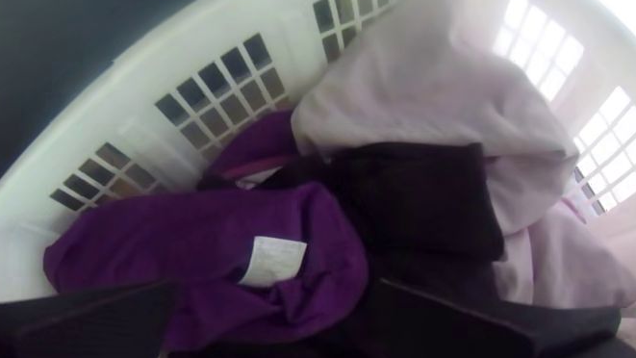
Operator: Give the depth of the spot at pixel (32, 150) relative to the camera. In inches, please. No need to be exact. Write numbers in words.
Robot: seven inches
Operator: In this picture, how far from the camera is the spot at pixel (244, 41) in inches? No need to be exact. Write numbers in words.
Robot: nine inches
Operator: How far off is the spot at pixel (32, 150) from the spot at pixel (531, 262) in inches? No need to be exact. Write numbers in words.
Robot: sixteen inches
Operator: how far away is the spot at pixel (518, 264) from the camera in this shot
In inches, please. No need to be exact. Write numbers in words.
Robot: nine inches
Operator: How far is the spot at pixel (439, 257) from the spot at pixel (518, 264) in inches? No need to be exact. Write numbers in words.
Robot: three inches
Operator: What's the 3D distance the spot at pixel (244, 41) to the spot at pixel (303, 13) in inches? No need to be exact. Write numbers in words.
Robot: two inches
